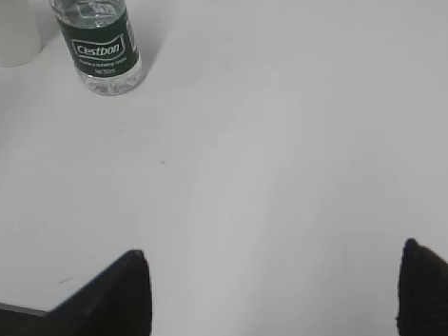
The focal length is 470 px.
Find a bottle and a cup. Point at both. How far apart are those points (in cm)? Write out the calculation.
Bottle: at (97, 33), depth ~ 38.8 cm
Cup: at (3, 15), depth ~ 41.7 cm
Offset in the image plane ~ 9.8 cm
Depth offset = 41.7 - 38.8 = 2.9 cm
Straight-line distance = sqrt(offset in the image plane**2 + depth offset**2) = sqrt(9.8**2 + 2.9**2) = 10.2 cm
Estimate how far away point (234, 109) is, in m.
0.451
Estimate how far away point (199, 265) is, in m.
0.357
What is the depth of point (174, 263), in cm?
35.6
